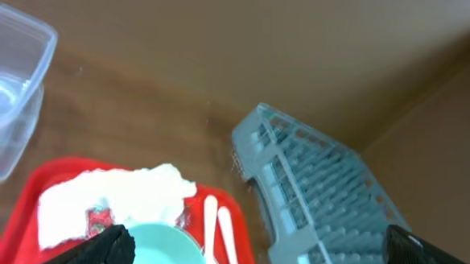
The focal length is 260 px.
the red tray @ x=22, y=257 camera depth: 9.7 inches
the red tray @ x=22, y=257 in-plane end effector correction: left: 8.9 inches; down: 5.2 inches
